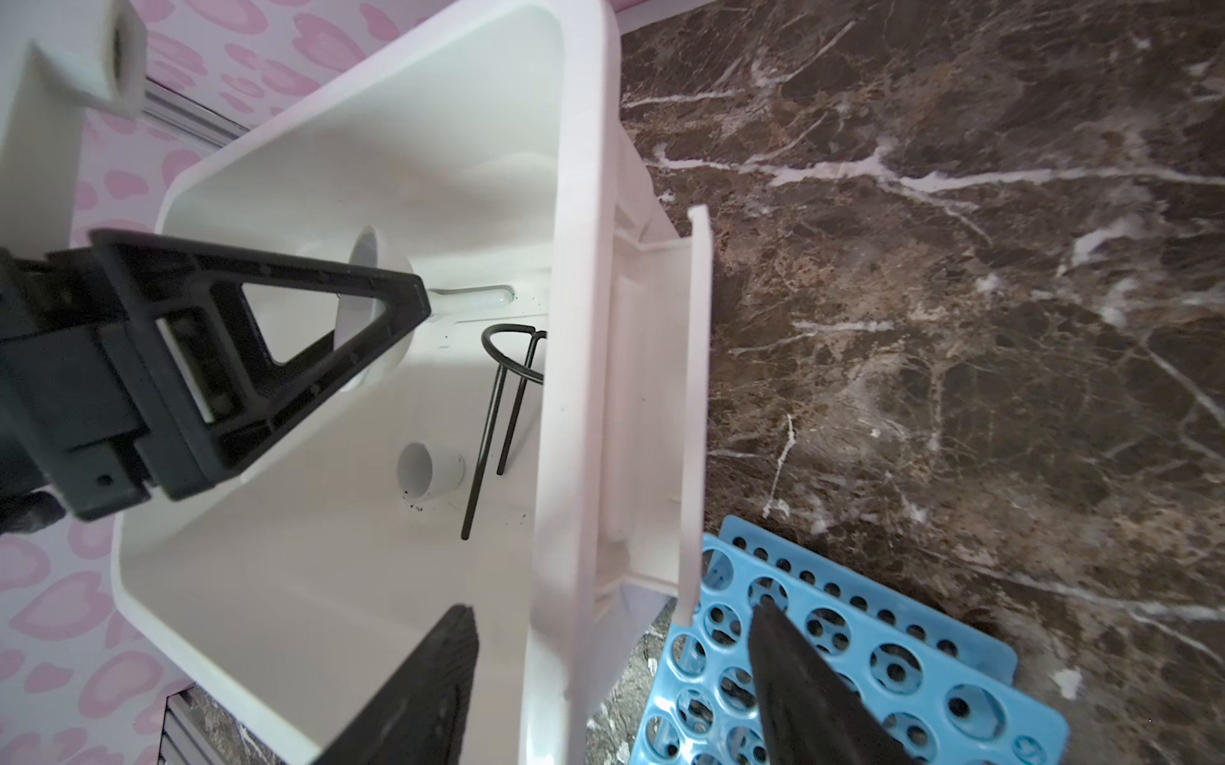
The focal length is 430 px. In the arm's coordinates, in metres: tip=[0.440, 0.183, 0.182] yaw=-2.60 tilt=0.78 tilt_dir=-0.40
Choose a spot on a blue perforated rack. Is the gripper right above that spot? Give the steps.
Blue perforated rack: at (959, 718)
Going straight down, the gripper lands at: (754, 519)
Gap right in the picture ≈ 0.076 m
Gap up in the picture ≈ -0.053 m
Picture right, in the arm's axes = (cos(yaw), sin(yaw)) = (cos(-2.60), sin(-2.60)) = (-0.857, -0.516)
Picture up, in the arm's axes = (-sin(yaw), cos(yaw)) = (0.516, -0.857)
Move = gap right × picture right + gap up × picture up = 0.076 × (-0.857, -0.516) + (-0.053) × (0.516, -0.857) = (-0.092, 0.006) m
Target = tip + move = (0.440, 0.183) + (-0.092, 0.006) = (0.348, 0.189) m
Length of the move = √((-0.092)² + 0.006²) = 0.092 m
Lined up (within 0.02 m)? 0.092 ≥ 0.02, so no
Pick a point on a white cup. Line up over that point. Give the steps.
White cup: at (431, 466)
Going straight down, the gripper lands at: (754, 519)
Gap right in the picture ≈ -0.219 m
Gap up in the picture ≈ 0.026 m
Picture right, in the arm's axes = (cos(yaw), sin(yaw)) = (cos(-2.60), sin(-2.60)) = (-0.857, -0.516)
Picture up, in the arm's axes = (-sin(yaw), cos(yaw)) = (0.516, -0.857)
Move = gap right × picture right + gap up × picture up = -0.219 × (-0.857, -0.516) + 0.026 × (0.516, -0.857) = (0.201, 0.091) m
Target = tip + move = (0.440, 0.183) + (0.201, 0.091) = (0.641, 0.274) m
Length of the move = √(0.201² + 0.091²) = 0.221 m
Lined up already (within 0.02 m)? 0.221 ≥ 0.02, so no
